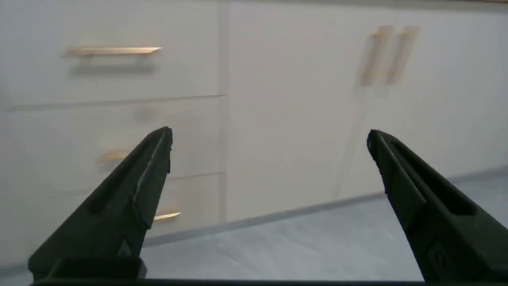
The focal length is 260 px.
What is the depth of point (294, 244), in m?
0.903
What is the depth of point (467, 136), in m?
1.086
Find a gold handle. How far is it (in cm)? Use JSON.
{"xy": [408, 36], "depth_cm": 69.8}
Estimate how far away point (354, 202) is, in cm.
107.2
